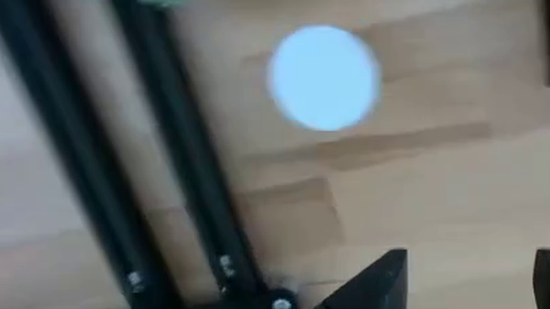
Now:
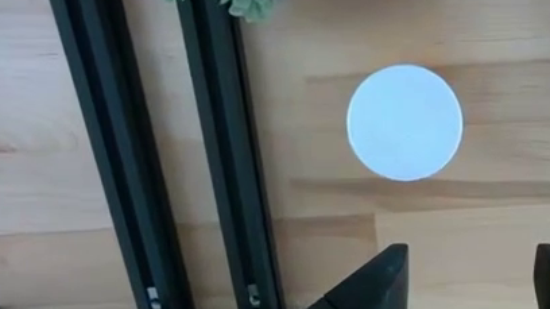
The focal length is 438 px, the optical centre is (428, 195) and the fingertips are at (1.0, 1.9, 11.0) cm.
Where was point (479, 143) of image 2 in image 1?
[404, 95]
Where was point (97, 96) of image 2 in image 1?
[47, 105]
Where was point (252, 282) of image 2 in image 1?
[224, 254]
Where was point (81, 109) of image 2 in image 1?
[29, 118]
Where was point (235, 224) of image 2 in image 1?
[198, 203]
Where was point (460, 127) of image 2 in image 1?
[380, 82]
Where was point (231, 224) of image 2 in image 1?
[194, 204]
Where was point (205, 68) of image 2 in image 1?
[140, 61]
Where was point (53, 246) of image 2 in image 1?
[33, 252]
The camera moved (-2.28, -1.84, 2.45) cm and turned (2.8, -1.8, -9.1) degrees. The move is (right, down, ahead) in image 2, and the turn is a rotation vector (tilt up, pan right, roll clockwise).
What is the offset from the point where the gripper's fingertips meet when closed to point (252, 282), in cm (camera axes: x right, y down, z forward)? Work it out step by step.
Same point in image 1: (224, 254)
Lens distortion: small
With the camera's turn undone = (224, 254) rotated by (-2.8, 1.8, 9.1) degrees = (231, 243)
Parallax in y = 243 - 282 = -39 px
Pixels from centre = 243 - 195 = 48 px
Depth = (focal length * move down - pixels from centre * move ahead) / parallax = (438 * (-1.84) - 48 * 2.45) / (-39) = (-805.92 - 117.6) / (-39) = -923.52 / (-39) = 23.7 cm
Right of the camera = (x - centre x) * depth / focal length = (252 - 428) * 23.7 / 438 = -9.5 cm
Down from the camera = (y - centre y) * depth / focal length = (282 - 195) * 23.7 / 438 = 4.7 cm
From the fingertips = (right, down, depth) - fingertips = (-9.5, 4.7, 23.7) - (1.0, 1.9, 11.0) = (-10.5, 2.8, 12.7) cm
Between the fingers? no
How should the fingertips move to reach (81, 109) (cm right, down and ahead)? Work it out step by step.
Same point in image 1: (29, 118)
Lens distortion: small
With the camera's turn undone = (29, 118) rotated by (-2.8, 1.8, 9.1) degrees = (72, 83)
Parallax in y = 83 - 109 = -26 px
Pixels from centre = 83 - 195 = -112 px
Depth = (focal length * move down - pixels from centre * move ahead) / parallax = (438 * (-1.84) - (-112) * 2.45) / (-26) = (-805.92 - (-274.4)) / (-26) = -531.52 / (-26) = 20.4 cm
Right of the camera ≈ -16.4 cm
Down from the camera ≈ -4.0 cm
From the fingertips = (right, down, depth) - fingertips = (-16.4, -4.0, 20.4) - (1.0, 1.9, 11.0) = (-17.4, -5.9, 9.4) cm
Between the fingers? no
